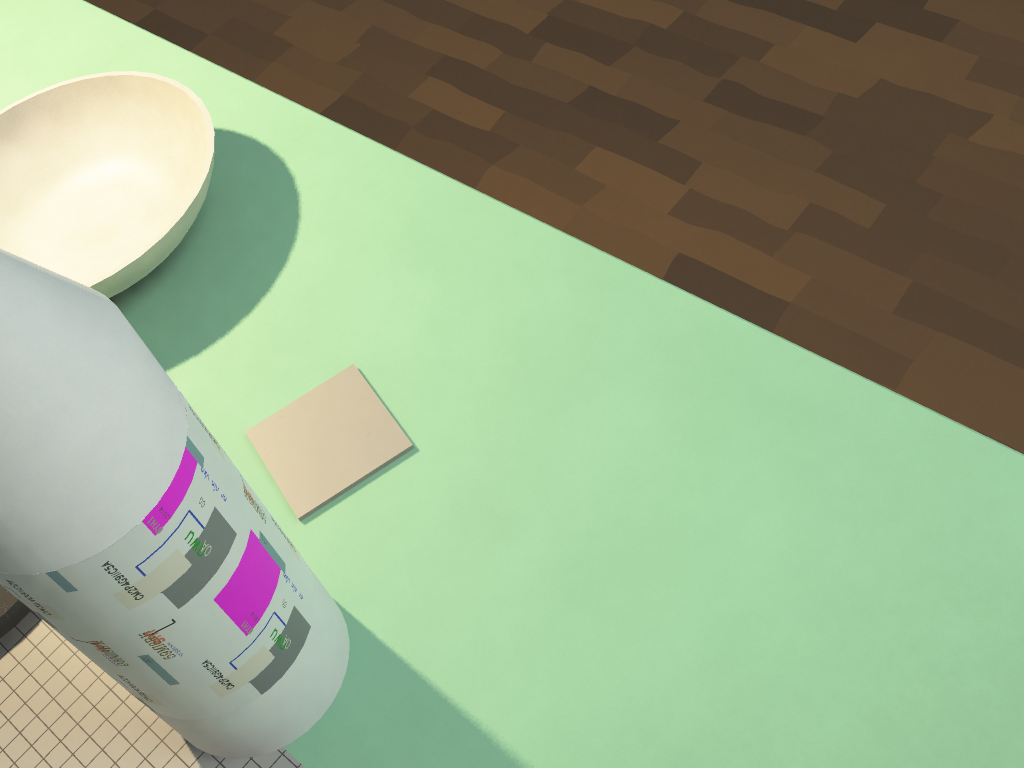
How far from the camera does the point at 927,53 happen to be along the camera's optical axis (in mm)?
1558

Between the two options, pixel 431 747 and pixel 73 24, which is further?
pixel 73 24

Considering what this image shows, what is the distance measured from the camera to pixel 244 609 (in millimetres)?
397

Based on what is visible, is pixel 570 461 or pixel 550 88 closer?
pixel 570 461

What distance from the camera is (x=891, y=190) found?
143.8 centimetres

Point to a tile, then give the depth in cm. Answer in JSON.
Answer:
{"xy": [328, 441], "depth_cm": 53.4}

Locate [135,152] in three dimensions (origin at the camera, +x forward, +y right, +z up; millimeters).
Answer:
(670, -205, 126)

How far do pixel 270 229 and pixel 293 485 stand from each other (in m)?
0.16

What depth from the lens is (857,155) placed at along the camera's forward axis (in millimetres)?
1481

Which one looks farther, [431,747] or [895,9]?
[895,9]

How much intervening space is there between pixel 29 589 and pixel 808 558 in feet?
0.89

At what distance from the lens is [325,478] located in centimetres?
52.3

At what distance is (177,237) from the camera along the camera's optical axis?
591 mm

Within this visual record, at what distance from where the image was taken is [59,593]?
350 mm

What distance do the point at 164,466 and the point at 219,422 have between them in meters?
0.21

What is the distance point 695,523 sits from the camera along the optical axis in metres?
0.48

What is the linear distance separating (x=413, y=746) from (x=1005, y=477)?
0.24 metres

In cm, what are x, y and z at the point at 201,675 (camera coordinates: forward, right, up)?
(40.2, -10.2, -9.5)
